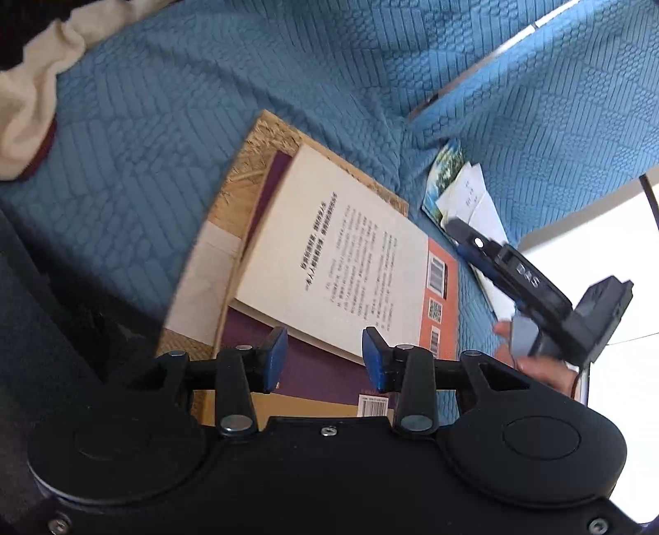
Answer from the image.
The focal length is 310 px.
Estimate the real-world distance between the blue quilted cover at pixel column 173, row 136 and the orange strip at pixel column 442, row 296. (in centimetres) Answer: 28.0
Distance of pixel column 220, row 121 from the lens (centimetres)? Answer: 23.4
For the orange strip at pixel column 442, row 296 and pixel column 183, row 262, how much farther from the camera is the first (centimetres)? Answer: 9.8
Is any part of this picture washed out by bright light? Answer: Yes, the area at the right edge.
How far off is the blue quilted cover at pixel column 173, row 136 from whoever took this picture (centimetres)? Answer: 20.6
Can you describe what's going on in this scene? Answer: A black gripper with blue-tipped fingers is positioned in front of a stack of books lying on a blue quilted cover. The top book is cream with printed Asian characters and an orange strip bearing barcodes. On the right, a hand is near a black device, with some papers behind it.
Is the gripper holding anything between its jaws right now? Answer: It doesn't appear to be holding anything.
